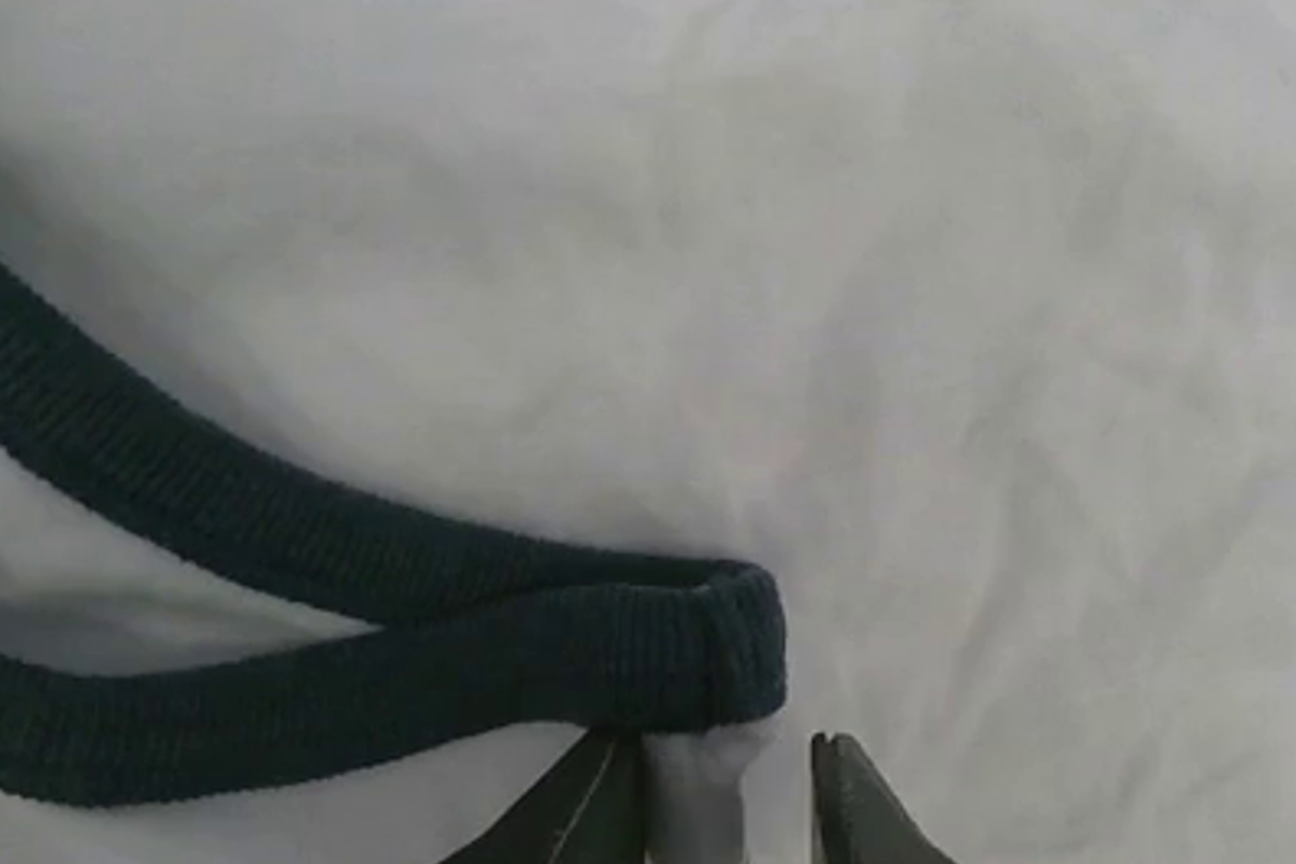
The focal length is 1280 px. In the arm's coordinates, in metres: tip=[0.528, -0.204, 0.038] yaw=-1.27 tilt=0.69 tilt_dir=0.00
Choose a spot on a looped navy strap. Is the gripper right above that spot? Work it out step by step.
Looped navy strap: at (505, 630)
Where the gripper would land: (710, 733)
Error right in the image ≈ -0.023 m
Error up in the image ≈ 0.013 m
Image right, in the arm's axes = (cos(yaw), sin(yaw)) = (cos(-1.27), sin(-1.27)) = (0.296, -0.955)
Image up, in the arm's axes = (-sin(yaw), cos(yaw)) = (0.955, 0.296)
Move = error right · image right + error up · image up = -0.023 · (0.296, -0.955) + 0.013 · (0.955, 0.296) = (0.006, 0.026) m
New position = tip + move = (0.528, -0.204) + (0.006, 0.026) = (0.534, -0.178) m
Length of the move = √(0.006² + 0.026²) = 0.027 m
Lined up (within 0.02 m)? 0.027 ≥ 0.02, so no
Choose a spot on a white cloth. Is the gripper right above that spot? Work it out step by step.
White cloth: at (1160, 220)
Where the gripper would land: (710, 733)
Error right in the image ≈ 0.063 m
Error up in the image ≈ 0.062 m
Image right, in the arm's axes = (cos(yaw), sin(yaw)) = (cos(-1.27), sin(-1.27)) = (0.296, -0.955)
Image up, in the arm's axes = (-sin(yaw), cos(yaw)) = (0.955, 0.296)
Move = error right · image right + error up · image up = 0.063 · (0.296, -0.955) + 0.062 · (0.955, 0.296) = (0.078, -0.042) m
New position = tip + move = (0.528, -0.204) + (0.078, -0.042) = (0.606, -0.246) m
Length of the move = √(0.078² + (-0.042)²) = 0.089 m
Lined up (within 0.02 m)? 0.089 ≥ 0.02, so no
